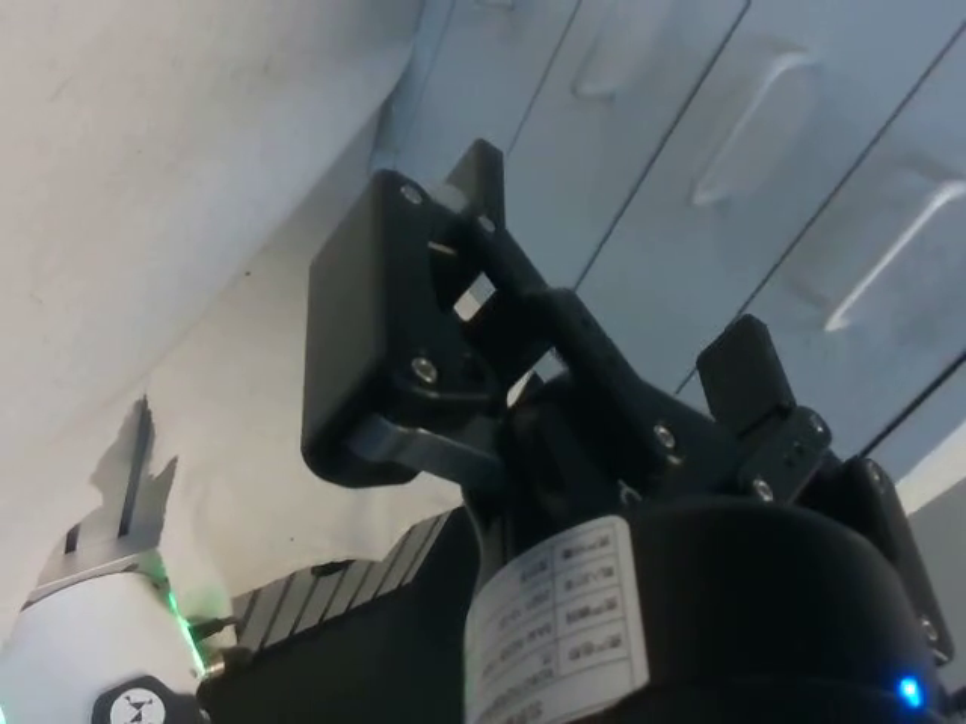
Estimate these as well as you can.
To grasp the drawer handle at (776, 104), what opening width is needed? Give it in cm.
2.5 cm
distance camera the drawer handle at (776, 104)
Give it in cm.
35.6 cm
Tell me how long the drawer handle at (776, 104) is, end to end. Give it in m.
0.059 m
